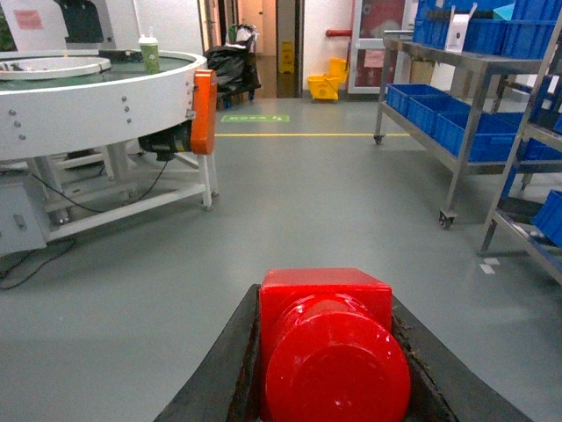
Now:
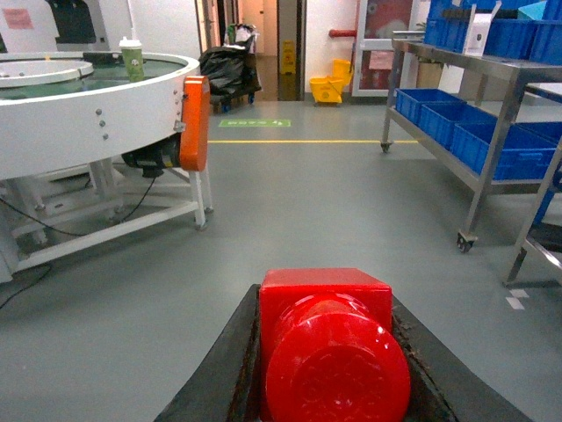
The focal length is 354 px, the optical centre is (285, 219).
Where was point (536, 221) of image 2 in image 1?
[503, 195]
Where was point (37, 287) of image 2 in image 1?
[64, 257]
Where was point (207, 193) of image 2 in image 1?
[213, 179]
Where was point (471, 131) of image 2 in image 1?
[452, 120]
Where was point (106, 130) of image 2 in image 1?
[130, 115]
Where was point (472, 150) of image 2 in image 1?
[452, 136]
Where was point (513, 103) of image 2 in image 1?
[481, 92]
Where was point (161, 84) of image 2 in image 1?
[175, 76]
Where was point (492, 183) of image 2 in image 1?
[468, 164]
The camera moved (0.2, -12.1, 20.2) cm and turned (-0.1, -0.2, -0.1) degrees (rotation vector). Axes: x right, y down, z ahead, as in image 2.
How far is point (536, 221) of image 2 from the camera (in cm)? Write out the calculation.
In image 1: (503, 195)
Lens distortion: small
Without the rotation = (503, 195) rotated by (0.1, 0.2, 0.1) degrees = (505, 195)
Parallax in x = 505 - 536 = -31 px
Pixels from centre = 505 - 285 = 220 px
Depth = (focal length * move right - pixels from centre * move ahead) / parallax = (354 * 0.2 - 220 * 20.2) / (-31) = (70.8 - 4444) / (-31) = -4373.2 / (-31) = 141.1 cm
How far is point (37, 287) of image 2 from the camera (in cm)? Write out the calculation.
In image 1: (64, 257)
Lens distortion: small
Without the rotation = (64, 257) rotated by (0.1, 0.2, 0.1) degrees = (66, 256)
Parallax in y = 256 - 287 = -31 px
Pixels from centre = 256 - 219 = 37 px
Depth = (focal length * move down - pixels from centre * move ahead) / parallax = (354 * (-12.1) - 37 * 20.2) / (-31) = (-4283.4 - 747.4) / (-31) = -5030.8 / (-31) = 162.3 cm
